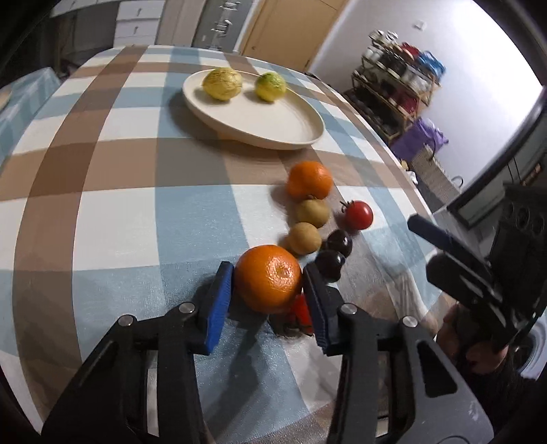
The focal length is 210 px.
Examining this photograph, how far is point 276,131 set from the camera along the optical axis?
25.7 centimetres

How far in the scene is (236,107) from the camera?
25.8 centimetres

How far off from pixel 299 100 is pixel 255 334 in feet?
1.080

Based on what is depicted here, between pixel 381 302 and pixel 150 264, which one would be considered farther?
pixel 381 302

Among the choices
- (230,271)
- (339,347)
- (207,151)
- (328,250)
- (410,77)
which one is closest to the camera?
(339,347)

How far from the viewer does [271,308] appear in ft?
0.349

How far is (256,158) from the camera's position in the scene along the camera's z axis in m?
0.216

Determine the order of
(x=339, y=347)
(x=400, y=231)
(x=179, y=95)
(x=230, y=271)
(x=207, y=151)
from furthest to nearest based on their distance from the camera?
(x=400, y=231)
(x=179, y=95)
(x=207, y=151)
(x=230, y=271)
(x=339, y=347)

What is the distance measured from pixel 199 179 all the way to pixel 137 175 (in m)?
0.055

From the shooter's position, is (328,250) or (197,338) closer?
(197,338)

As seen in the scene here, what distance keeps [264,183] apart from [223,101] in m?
0.146

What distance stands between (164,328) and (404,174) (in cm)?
49.7

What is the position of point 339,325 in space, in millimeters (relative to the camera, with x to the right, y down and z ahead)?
(27, 43, 70)

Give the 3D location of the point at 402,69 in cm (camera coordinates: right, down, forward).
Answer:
(102.9, -110.1, 107.1)

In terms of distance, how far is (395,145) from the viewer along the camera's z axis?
1303 mm

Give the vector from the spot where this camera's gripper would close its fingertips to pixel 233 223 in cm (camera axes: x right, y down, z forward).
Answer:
(-2.6, -2.7, 3.0)

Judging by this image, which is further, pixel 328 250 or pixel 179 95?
pixel 179 95

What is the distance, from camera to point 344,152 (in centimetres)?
31.2

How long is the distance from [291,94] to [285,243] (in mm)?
266

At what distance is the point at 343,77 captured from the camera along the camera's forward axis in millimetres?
1889

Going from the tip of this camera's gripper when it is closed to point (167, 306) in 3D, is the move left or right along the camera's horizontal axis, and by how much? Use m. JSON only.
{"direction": "left", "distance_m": 0.061}

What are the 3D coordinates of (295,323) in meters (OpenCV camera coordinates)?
(0.017, 0.068, 0.117)

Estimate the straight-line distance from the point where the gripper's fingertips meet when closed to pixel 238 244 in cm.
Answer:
3.4

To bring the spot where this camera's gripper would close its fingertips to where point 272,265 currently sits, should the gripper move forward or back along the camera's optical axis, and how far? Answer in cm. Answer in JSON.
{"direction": "back", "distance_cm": 1.9}

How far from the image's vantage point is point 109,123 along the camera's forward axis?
0.164m

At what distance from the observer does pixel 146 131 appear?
7.03 inches

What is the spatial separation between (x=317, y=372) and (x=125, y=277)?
0.477 feet
